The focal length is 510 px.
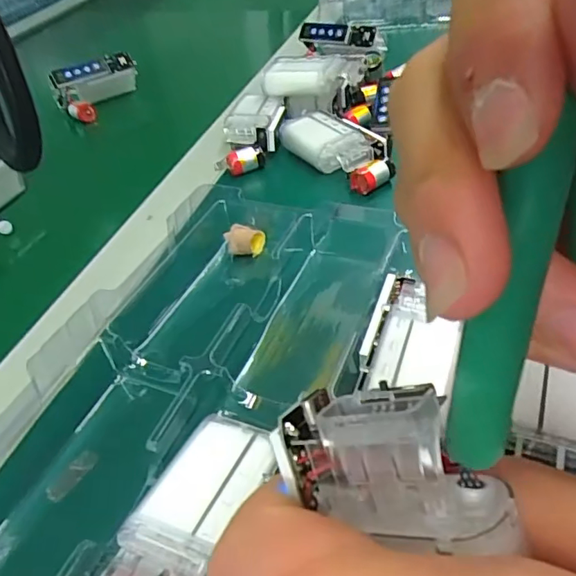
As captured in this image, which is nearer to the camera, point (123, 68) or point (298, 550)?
point (298, 550)

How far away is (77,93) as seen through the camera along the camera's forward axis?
1.775 ft

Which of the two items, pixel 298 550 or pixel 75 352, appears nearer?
pixel 298 550

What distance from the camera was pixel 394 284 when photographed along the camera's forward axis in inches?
9.77

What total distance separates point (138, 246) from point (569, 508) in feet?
0.982

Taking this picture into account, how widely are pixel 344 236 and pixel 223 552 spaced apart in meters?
0.218

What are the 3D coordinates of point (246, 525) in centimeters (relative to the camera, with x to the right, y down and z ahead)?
(-0.8, 4.5, 9.8)

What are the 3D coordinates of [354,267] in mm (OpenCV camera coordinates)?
(39, -12, 304)

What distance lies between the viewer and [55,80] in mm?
504

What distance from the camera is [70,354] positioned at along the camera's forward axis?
25.7 cm

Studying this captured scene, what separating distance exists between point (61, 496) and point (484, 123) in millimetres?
211

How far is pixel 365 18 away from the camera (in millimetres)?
651

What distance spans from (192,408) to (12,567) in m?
0.087

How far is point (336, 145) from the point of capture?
365mm

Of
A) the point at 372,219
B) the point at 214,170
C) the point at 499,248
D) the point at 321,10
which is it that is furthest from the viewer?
the point at 321,10

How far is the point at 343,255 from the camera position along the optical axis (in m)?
0.303

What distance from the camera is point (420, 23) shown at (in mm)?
585

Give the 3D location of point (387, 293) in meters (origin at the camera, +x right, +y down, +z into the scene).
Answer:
(0.047, 0.003, 0.243)

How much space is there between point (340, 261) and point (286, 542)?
225mm

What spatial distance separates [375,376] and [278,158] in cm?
23.2

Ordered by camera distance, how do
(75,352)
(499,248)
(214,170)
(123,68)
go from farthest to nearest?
(123,68), (214,170), (75,352), (499,248)

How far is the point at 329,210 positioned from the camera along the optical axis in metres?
0.295

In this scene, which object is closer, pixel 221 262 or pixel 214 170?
pixel 221 262
